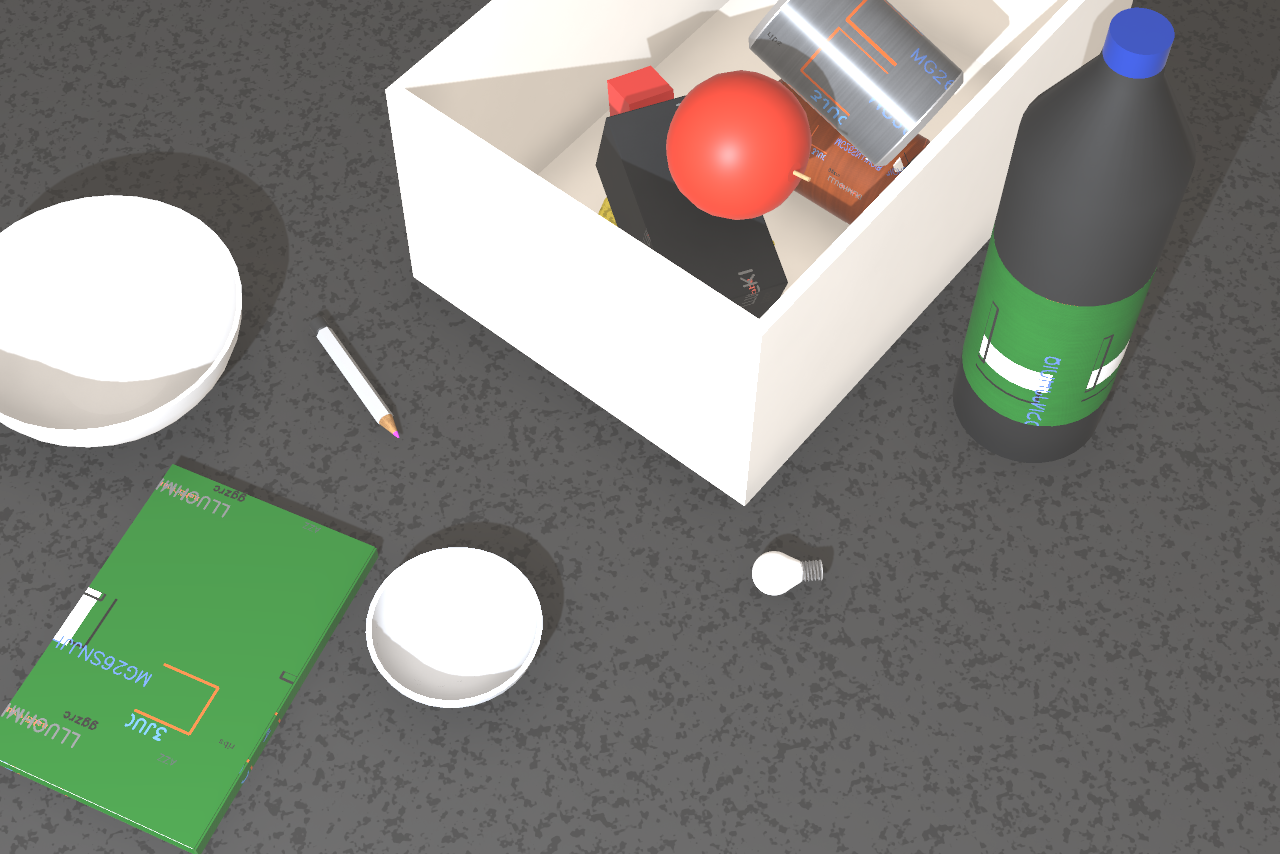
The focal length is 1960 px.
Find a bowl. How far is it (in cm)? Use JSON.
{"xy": [111, 319], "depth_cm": 119.2}
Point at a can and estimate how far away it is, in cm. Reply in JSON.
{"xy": [858, 69], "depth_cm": 111.2}
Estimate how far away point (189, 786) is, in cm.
102.2
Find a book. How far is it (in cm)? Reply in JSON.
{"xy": [182, 658], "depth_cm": 106.2}
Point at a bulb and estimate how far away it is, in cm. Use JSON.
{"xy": [783, 572], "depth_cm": 108.0}
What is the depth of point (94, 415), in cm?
115.5
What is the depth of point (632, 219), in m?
1.13
